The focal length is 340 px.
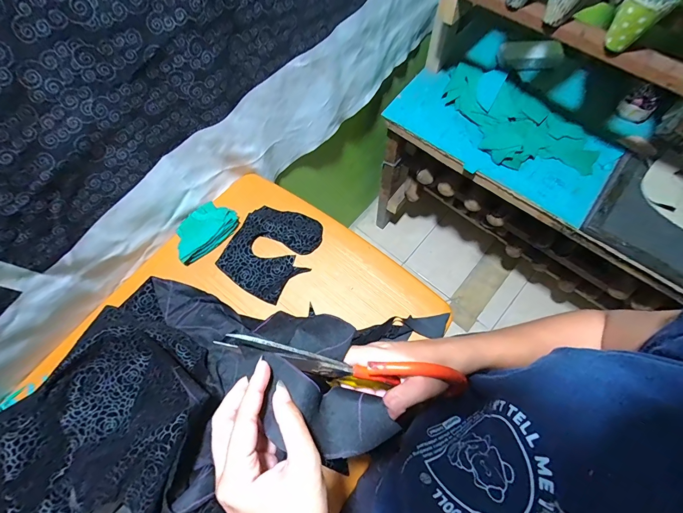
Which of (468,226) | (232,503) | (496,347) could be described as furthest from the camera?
(468,226)

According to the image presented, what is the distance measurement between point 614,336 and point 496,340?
10.8cm

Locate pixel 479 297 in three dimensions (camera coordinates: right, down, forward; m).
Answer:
(0.507, 0.149, 1.240)

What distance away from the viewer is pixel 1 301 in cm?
41.1

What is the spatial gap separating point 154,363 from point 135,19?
443 mm

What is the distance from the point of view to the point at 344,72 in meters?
0.649

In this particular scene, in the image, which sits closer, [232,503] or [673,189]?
[232,503]

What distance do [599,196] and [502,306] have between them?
0.574 m

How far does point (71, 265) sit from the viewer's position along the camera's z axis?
18.29 inches

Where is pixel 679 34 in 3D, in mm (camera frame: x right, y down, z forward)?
(574, -376, 573)

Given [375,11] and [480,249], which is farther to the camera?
[480,249]

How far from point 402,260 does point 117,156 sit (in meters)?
1.045

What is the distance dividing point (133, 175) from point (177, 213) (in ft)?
0.391

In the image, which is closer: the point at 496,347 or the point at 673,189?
the point at 496,347

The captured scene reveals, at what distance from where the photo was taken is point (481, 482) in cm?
21.7

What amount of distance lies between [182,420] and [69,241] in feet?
0.903

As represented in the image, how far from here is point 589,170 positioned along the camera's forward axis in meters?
0.767

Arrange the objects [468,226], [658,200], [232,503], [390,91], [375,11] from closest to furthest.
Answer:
1. [232,503]
2. [375,11]
3. [658,200]
4. [390,91]
5. [468,226]

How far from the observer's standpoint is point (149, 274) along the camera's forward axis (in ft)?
1.887

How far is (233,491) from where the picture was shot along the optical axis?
0.662 ft

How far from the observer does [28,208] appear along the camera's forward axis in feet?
1.231

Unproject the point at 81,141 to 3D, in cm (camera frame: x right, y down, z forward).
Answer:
(-29.6, -13.0, 38.4)

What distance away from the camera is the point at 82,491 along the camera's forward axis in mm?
408
